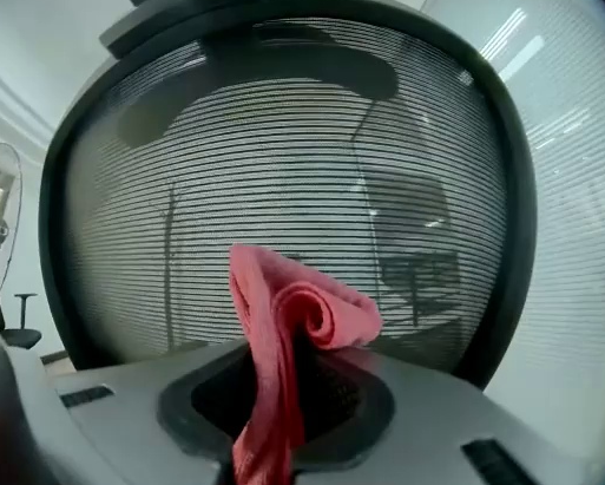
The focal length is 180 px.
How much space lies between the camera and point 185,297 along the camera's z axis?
1.326m

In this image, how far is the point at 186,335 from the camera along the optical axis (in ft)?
4.163

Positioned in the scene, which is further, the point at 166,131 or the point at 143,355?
the point at 166,131

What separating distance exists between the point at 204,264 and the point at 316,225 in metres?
1.042

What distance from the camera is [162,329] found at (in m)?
1.232

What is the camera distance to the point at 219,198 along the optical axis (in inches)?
59.42

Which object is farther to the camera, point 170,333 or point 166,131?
point 166,131

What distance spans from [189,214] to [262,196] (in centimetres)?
70.9

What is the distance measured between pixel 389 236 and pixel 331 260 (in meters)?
0.547

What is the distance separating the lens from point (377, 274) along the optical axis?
1.542 m

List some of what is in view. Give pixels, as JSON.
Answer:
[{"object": "red cloth", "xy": [304, 307]}]

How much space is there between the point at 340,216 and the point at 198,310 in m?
1.513

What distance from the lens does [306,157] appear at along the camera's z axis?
5.428 ft

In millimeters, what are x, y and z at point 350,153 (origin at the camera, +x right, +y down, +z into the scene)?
(509, -910, 1739)

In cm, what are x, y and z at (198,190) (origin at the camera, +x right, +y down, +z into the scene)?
(-97.7, -51.0, 149.9)

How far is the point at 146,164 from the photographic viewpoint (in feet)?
4.913

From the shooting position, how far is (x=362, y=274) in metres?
1.525
